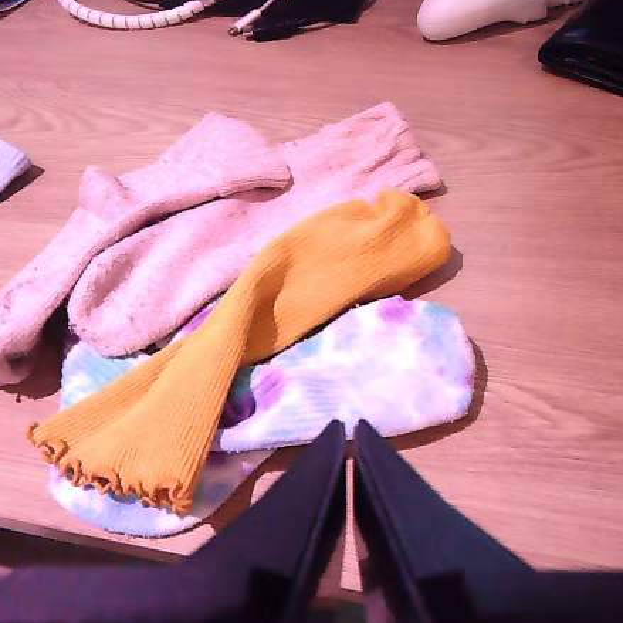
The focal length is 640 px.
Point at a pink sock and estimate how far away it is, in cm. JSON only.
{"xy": [148, 283], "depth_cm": 33.0}
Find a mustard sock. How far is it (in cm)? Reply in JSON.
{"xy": [138, 439], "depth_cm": 25.8}
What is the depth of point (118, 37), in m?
0.552
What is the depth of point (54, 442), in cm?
27.2
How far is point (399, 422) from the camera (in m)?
0.274
